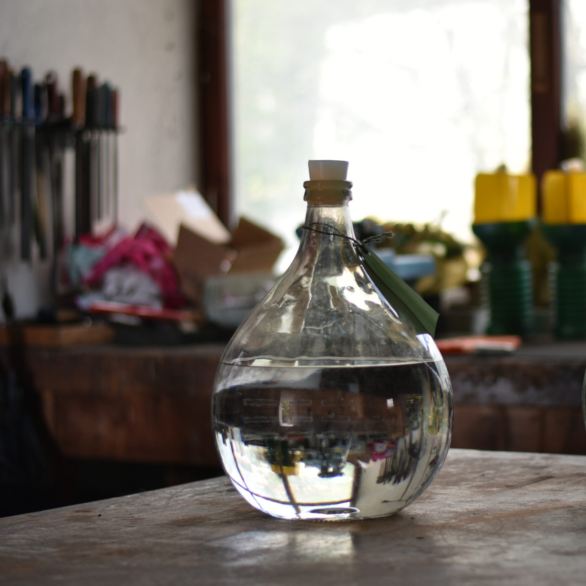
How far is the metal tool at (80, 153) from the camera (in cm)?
430.0
